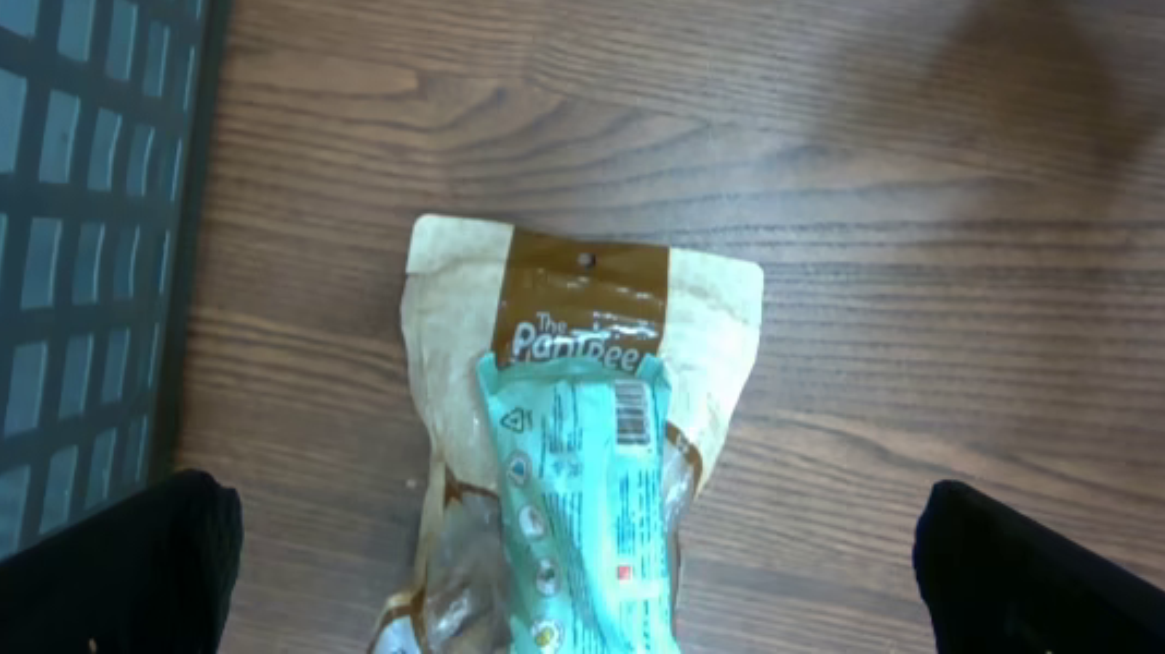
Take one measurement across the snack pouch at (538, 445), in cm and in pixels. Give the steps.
Real size: about 12.1 cm
Opposite edges: (429, 436), (714, 461)
Size in the image = sqrt((714 - 429)^2 + (461 - 436)^2) = 286 px
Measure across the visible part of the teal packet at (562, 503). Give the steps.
Real size: about 6.1 cm
Opposite edges: (501, 505), (663, 501)
Size in the image = sqrt((663 - 501)^2 + (505 - 501)^2) = 162 px
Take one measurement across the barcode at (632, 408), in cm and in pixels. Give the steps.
Real size: about 2.5 cm
Opposite edges: (631, 380), (635, 445)
Size in the image = sqrt((635 - 631)^2 + (445 - 380)^2) = 65 px
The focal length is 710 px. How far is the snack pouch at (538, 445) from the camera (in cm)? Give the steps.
Distance = focal length * real size / size in the image = 710 * 12.1 / 286 = 30.0 cm
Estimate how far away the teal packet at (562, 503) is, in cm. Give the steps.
Distance = focal length * real size / size in the image = 710 * 6.1 / 162 = 26.7 cm
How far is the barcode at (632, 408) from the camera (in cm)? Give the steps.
Distance = focal length * real size / size in the image = 710 * 2.5 / 65 = 27.3 cm
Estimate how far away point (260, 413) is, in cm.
31.8
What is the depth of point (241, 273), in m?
0.32
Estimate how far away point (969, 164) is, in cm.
31.3
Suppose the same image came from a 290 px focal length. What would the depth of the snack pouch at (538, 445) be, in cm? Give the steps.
Distance = focal length * real size / size in the image = 290 * 12.1 / 286 = 12.3 cm
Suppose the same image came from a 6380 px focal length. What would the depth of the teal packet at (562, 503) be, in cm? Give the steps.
Distance = focal length * real size / size in the image = 6380 * 6.1 / 162 = 240.2 cm
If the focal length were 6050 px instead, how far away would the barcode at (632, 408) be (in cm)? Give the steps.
Distance = focal length * real size / size in the image = 6050 * 2.5 / 65 = 232.7 cm
